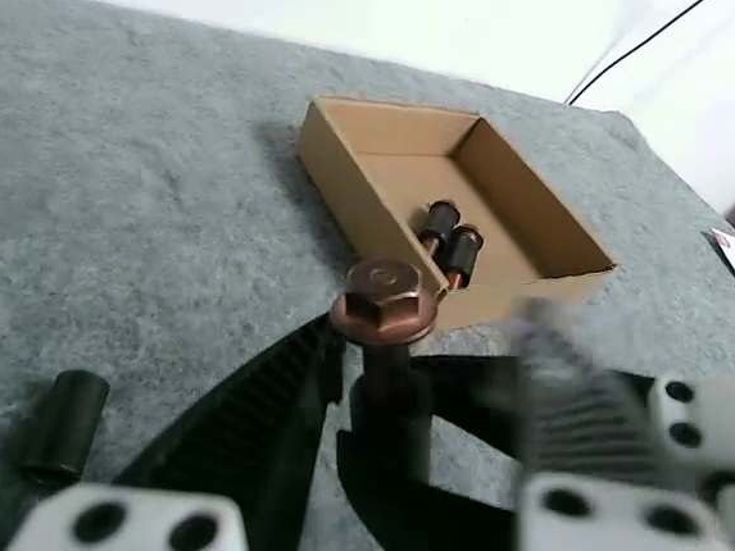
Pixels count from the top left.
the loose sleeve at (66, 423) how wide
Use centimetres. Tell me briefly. Something like 1.8 cm.
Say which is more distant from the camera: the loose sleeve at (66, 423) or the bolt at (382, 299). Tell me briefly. Probably the loose sleeve.
